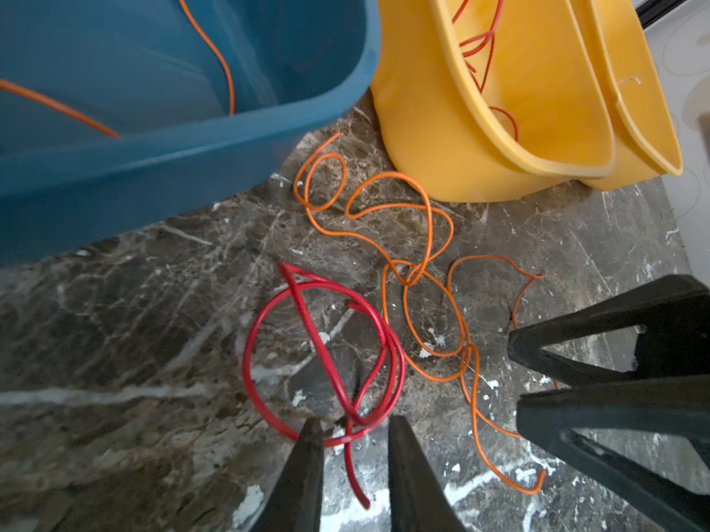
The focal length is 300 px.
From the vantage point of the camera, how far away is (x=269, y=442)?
113 millimetres

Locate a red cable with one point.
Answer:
[310,331]

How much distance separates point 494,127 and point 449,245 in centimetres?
8.2

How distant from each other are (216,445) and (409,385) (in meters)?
0.089

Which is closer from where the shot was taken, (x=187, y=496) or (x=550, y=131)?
(x=187, y=496)

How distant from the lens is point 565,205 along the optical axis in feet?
0.955

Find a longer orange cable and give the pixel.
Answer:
[388, 175]

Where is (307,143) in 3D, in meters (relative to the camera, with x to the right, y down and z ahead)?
(-0.024, -0.058, 0.151)

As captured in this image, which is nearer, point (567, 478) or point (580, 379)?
point (580, 379)

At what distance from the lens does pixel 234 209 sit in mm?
125

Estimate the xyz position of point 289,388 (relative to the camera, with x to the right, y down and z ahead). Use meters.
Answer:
(-0.026, 0.046, 0.121)

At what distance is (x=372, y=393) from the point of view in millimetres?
139

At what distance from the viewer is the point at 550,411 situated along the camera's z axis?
0.111 m

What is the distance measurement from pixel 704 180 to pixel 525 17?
562 mm

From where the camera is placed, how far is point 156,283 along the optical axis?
0.345 feet

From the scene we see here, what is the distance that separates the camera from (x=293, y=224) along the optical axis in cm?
13.7

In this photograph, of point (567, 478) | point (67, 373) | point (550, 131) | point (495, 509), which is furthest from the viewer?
point (550, 131)

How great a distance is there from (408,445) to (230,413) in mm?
66

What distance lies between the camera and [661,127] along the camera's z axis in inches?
12.59
